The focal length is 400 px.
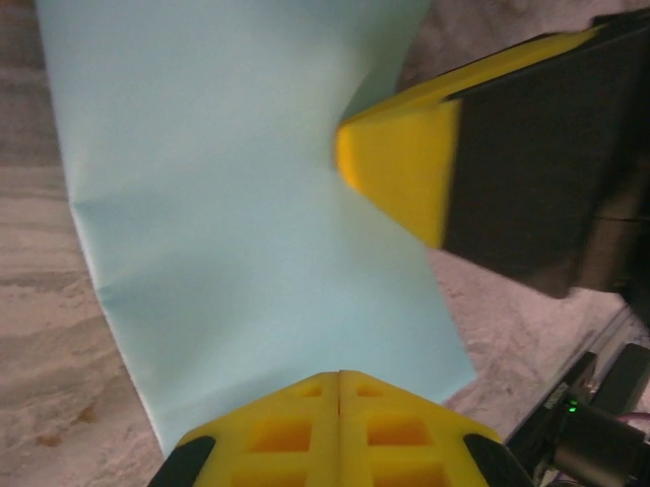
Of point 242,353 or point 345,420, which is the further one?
point 242,353

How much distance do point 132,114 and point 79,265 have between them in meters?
0.032

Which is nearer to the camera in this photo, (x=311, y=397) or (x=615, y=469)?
(x=311, y=397)

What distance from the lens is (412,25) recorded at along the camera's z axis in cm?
12.7

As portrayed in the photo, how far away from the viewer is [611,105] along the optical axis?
0.075 meters

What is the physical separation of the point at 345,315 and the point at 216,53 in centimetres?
9.0

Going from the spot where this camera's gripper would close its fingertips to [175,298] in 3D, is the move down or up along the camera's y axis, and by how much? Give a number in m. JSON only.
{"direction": "up", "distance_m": 0.022}

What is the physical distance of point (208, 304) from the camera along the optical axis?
0.101 metres

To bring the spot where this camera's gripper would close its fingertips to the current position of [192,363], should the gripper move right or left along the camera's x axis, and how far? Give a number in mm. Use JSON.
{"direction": "left", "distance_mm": 37}

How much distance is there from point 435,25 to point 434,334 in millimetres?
126

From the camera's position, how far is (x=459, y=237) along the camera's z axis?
0.095 metres

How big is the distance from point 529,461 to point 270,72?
0.352m

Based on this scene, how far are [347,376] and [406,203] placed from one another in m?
0.043

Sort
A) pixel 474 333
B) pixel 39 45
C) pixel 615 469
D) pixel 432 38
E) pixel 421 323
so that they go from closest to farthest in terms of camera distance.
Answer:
pixel 39 45 < pixel 432 38 < pixel 421 323 < pixel 474 333 < pixel 615 469

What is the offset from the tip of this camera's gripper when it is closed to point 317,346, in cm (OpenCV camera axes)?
(-0.5, -0.1, 3.9)

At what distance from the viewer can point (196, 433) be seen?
65mm

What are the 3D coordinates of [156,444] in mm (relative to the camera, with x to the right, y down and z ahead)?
(-44, 51, 100)

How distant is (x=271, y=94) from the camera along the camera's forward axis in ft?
0.324

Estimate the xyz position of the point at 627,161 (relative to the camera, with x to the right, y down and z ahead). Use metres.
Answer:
(0.064, -0.018, 0.084)

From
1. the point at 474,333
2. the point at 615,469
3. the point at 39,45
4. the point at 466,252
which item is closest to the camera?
the point at 39,45

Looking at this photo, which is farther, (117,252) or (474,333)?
(474,333)

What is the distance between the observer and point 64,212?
75 mm

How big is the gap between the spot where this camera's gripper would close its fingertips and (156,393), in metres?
0.044

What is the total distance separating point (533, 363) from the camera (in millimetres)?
297

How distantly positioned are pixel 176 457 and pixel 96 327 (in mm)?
40

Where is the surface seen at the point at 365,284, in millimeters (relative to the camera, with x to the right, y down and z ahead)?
(12, 14, 142)

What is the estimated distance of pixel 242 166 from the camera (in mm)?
98
